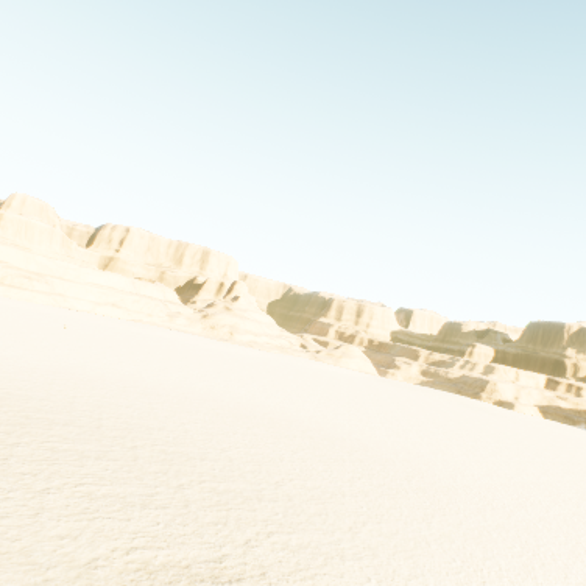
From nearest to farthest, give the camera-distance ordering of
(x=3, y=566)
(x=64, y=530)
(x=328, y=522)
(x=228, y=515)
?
(x=3, y=566) → (x=64, y=530) → (x=228, y=515) → (x=328, y=522)

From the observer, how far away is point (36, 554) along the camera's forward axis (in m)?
9.61

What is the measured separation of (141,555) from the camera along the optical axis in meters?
10.3

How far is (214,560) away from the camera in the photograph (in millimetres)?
10737

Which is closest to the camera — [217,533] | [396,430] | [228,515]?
[217,533]

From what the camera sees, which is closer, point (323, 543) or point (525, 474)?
point (323, 543)

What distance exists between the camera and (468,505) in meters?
19.5

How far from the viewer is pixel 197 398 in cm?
3047

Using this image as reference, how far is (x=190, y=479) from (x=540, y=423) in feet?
239

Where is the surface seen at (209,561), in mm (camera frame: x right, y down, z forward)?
(-1772, 5909, 10627)

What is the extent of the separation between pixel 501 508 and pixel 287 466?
9.33 m

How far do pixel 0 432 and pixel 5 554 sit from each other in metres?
7.96

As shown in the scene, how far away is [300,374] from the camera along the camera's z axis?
64929mm

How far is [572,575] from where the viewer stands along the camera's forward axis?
14.2 meters

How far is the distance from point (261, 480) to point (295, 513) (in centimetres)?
270

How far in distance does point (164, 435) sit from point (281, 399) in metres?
18.4

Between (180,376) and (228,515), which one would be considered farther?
(180,376)

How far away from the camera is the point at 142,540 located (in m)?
11.0

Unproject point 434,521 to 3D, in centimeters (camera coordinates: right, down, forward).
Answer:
(495, 803, 1658)

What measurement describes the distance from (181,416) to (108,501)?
11.7 meters

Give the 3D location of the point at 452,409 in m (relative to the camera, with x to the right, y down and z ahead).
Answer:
(22.20, 16.37, 66.39)

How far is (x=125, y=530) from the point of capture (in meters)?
11.3

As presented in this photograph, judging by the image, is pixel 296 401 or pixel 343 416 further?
pixel 296 401
